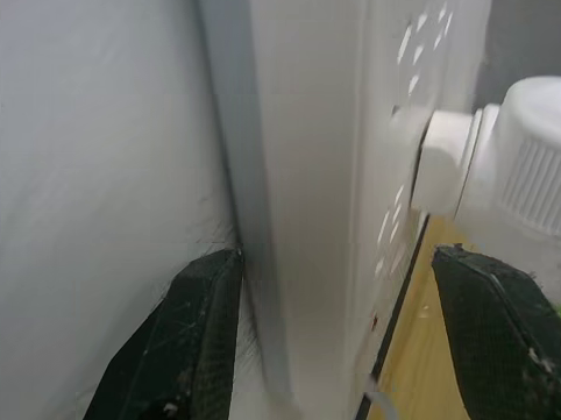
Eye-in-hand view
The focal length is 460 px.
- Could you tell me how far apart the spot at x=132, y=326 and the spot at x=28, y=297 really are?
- 20 mm
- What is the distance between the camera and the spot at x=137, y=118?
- 69 mm
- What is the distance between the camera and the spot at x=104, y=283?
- 73 mm
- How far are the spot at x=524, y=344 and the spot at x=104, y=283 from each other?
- 63 mm
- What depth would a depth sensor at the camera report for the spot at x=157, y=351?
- 64 mm
